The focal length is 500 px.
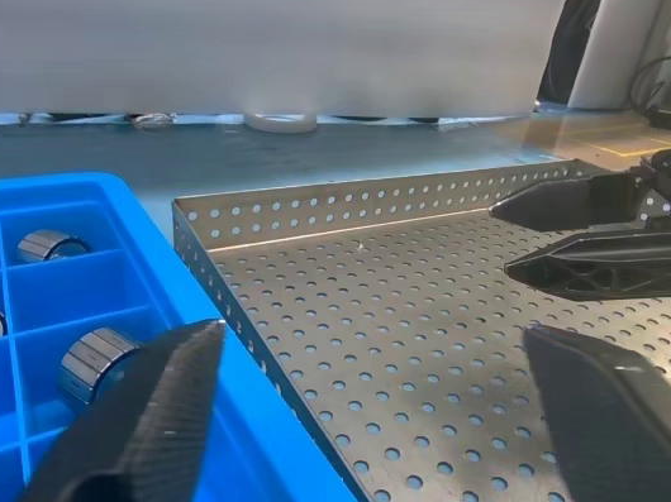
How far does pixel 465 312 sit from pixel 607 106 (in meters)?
0.96

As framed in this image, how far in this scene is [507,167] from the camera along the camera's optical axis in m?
0.46

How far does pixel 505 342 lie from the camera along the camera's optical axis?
27.5cm

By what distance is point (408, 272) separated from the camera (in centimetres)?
33.9

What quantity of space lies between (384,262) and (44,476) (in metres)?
0.30

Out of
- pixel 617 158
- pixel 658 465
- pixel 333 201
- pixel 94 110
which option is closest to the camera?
pixel 658 465

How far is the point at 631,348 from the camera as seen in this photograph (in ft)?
0.92

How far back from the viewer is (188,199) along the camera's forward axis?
0.33 metres

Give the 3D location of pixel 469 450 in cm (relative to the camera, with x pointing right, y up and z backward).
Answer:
(5.5, -8.3, -20.1)

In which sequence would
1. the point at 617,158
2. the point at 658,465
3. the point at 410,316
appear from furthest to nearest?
the point at 617,158, the point at 410,316, the point at 658,465

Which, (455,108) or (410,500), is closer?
(410,500)

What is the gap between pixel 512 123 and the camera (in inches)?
33.58

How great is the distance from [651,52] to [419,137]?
0.65 meters

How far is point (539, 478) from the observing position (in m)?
0.19

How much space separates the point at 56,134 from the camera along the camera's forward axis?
0.55 m

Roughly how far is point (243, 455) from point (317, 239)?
0.24 m

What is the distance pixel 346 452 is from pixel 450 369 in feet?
0.26

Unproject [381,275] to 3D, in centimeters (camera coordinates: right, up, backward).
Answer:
(3.1, -1.7, -33.4)

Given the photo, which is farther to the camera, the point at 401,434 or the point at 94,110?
the point at 94,110

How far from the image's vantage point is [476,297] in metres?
0.32

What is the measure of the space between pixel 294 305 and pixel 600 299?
0.16 m

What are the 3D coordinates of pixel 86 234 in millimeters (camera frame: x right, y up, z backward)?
(-141, 9, -279)

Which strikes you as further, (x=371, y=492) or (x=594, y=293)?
(x=594, y=293)
